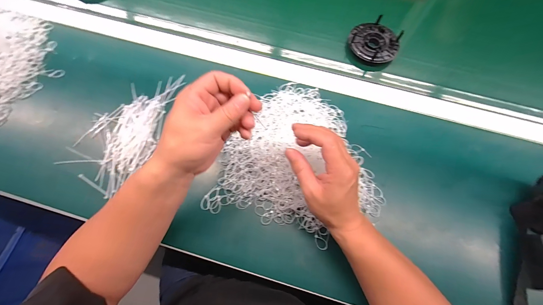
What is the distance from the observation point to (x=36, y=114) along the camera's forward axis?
42.8 cm

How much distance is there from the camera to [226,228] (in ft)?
1.230

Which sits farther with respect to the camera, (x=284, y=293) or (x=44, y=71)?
(x=44, y=71)

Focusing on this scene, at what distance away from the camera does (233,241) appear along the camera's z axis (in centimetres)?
36.8

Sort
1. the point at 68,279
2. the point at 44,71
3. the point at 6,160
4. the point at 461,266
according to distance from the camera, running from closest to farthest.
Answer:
the point at 68,279 → the point at 461,266 → the point at 6,160 → the point at 44,71

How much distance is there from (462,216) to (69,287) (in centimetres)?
54.8

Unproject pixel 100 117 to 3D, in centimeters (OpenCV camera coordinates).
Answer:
(-31.2, -6.5, 43.0)

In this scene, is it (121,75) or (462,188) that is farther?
(121,75)

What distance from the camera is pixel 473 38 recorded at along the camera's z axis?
1.129m

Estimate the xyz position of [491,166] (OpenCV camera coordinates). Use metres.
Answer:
(0.380, 0.025, 0.408)

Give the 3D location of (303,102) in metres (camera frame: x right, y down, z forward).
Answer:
(0.058, -0.091, 0.431)

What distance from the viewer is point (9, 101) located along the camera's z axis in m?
0.441

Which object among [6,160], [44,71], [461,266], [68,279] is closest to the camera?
[68,279]

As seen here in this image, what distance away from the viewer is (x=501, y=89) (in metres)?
1.039

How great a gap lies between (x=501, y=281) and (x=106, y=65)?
2.553ft

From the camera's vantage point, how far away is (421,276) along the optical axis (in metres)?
0.299

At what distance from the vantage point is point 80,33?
0.501 meters

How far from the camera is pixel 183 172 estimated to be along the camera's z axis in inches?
10.45

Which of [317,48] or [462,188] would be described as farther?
[317,48]

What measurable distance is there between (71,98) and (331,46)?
53.1cm

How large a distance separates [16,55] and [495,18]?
1.608 meters

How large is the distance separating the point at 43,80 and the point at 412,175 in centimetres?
71.0

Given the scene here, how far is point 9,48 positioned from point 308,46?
23.63 inches
